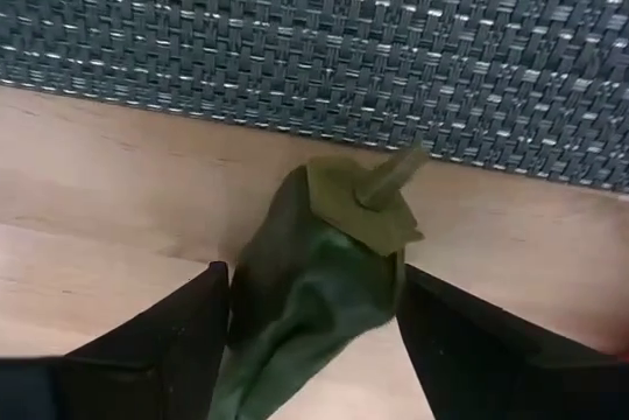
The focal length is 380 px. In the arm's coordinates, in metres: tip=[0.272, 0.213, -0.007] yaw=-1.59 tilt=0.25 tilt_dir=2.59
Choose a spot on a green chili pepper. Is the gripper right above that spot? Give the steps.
Green chili pepper: at (318, 280)
Where the gripper would land: (317, 276)
Gap right in the picture: about 0.001 m
Gap up in the picture: about 0.018 m
Picture right, in the arm's axes = (cos(yaw), sin(yaw)) = (cos(-1.59), sin(-1.59)) = (-0.019, -1.000)
Picture up, in the arm's axes = (-sin(yaw), cos(yaw)) = (1.000, -0.019)
Move = gap right * picture right + gap up * picture up = 0.001 * (-0.019, -1.000) + 0.018 * (1.000, -0.019) = (0.018, -0.001) m
Goal = tip + move = (0.272, 0.213) + (0.018, -0.001) = (0.290, 0.212) m
Length of the move = sqrt(0.018^2 + (-0.001)^2) = 0.018 m
Lined up (within 0.02 m)? 0.018 < 0.02, so yes
